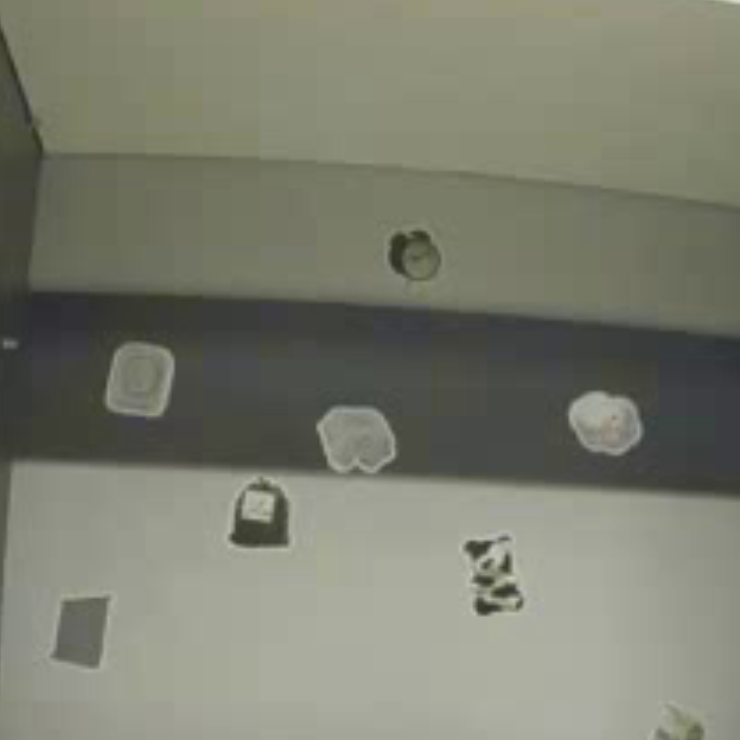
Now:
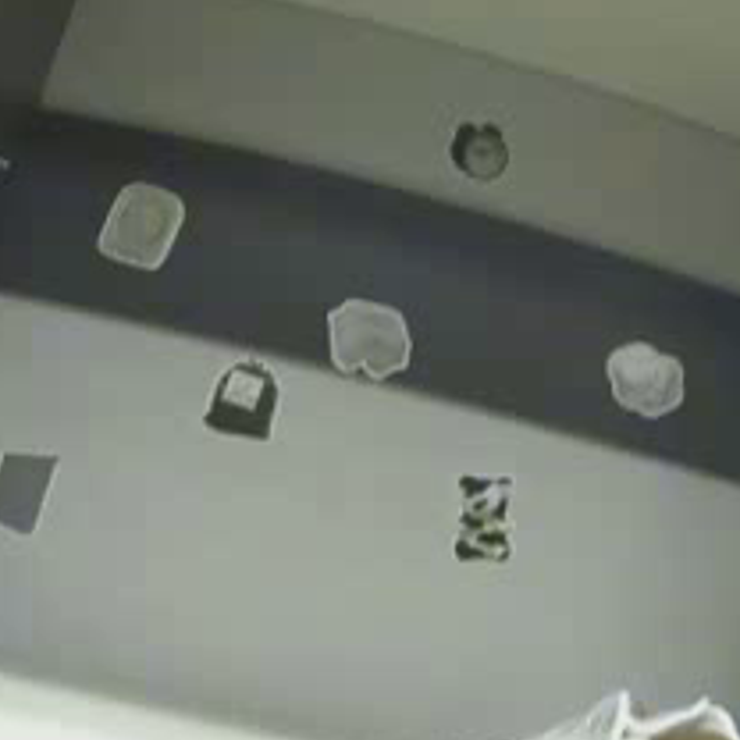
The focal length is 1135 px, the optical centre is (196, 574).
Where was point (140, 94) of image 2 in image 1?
[111, 263]
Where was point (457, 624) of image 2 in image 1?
[492, 672]
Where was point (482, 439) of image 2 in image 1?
[476, 506]
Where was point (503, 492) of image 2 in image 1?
[505, 548]
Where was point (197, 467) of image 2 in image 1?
[232, 581]
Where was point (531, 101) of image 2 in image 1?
[448, 201]
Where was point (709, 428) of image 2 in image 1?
[674, 452]
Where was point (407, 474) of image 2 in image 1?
[417, 550]
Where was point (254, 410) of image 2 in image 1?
[271, 522]
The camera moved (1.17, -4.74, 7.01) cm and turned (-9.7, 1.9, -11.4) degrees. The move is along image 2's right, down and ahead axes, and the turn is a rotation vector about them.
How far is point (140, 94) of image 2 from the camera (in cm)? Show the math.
Same point in image 1: (111, 263)
Lens distortion: too large to triangulate
Depth ≈ 58.1 cm
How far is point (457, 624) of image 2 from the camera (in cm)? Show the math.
Same point in image 1: (492, 672)
Lens distortion: too large to triangulate
Depth ≈ 63.5 cm
